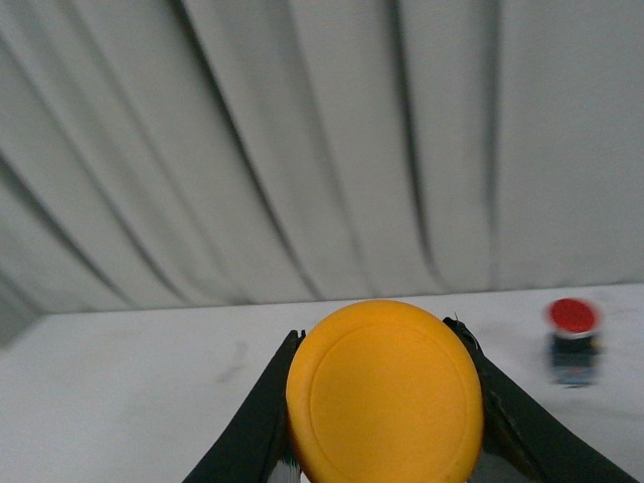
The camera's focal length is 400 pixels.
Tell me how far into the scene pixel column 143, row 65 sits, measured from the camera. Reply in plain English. Relative to the camera, pixel column 143, row 65 sits at a depth of 38.2 cm.
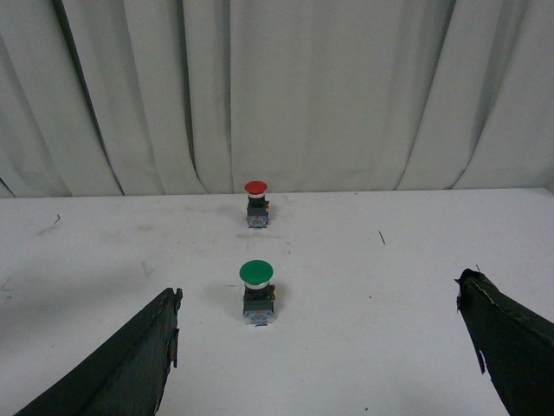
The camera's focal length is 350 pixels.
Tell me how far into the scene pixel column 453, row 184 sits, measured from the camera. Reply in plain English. Relative to the camera, pixel column 453, row 184 sits at a depth of 70.1 cm.
